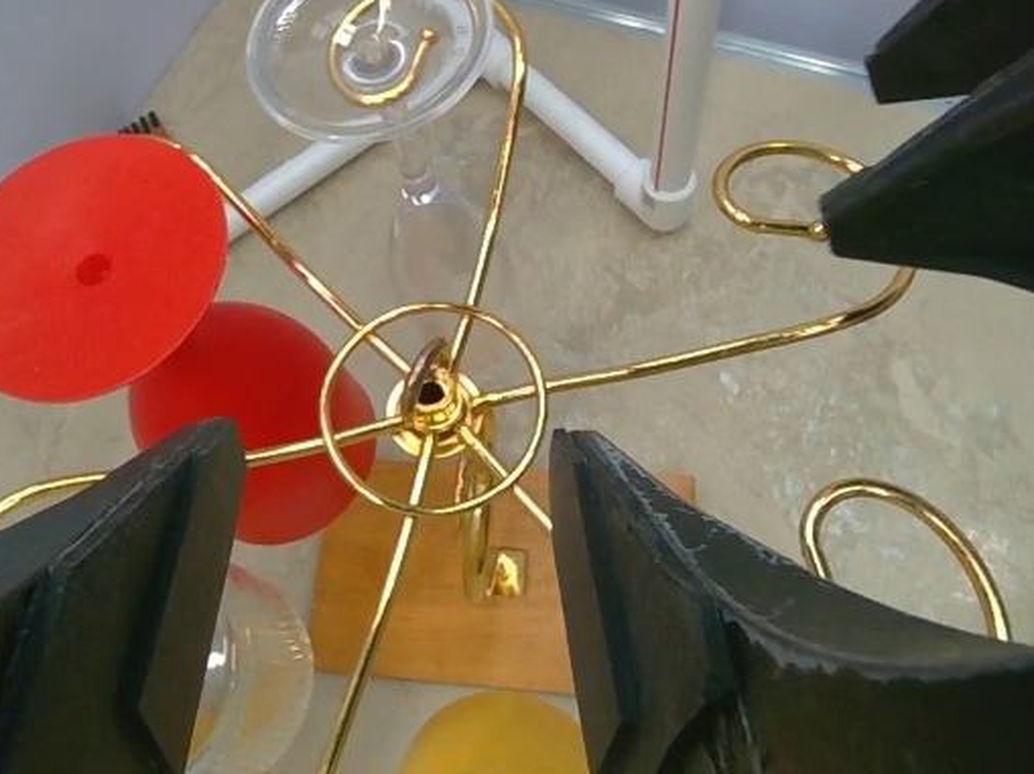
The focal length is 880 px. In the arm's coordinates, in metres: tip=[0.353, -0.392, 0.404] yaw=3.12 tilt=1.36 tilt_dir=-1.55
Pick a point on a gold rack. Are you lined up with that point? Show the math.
Gold rack: pixel (439, 417)
Spot straight below the gripper: (528, 673)
Gap right in the image ≈ -0.001 m
Gap up in the image ≈ 0.026 m
Image right, in the arm's axes = (cos(yaw), sin(yaw)) = (cos(3.12), sin(3.12)) = (-1.000, 0.022)
Image up, in the arm's axes = (-sin(yaw), cos(yaw)) = (-0.022, -1.000)
Move = gap right × image right + gap up × image up = -0.001 × (-1.000, 0.022) + 0.026 × (-0.022, -1.000) = (0.000, -0.026) m
New position = tip + move = (0.353, -0.392) + (0.000, -0.026) = (0.353, -0.418) m
Distance to move = √(0.000² + (-0.026)²) = 0.026 m
Lined up (within 0.02 m)? 0.026 ≥ 0.02, so no
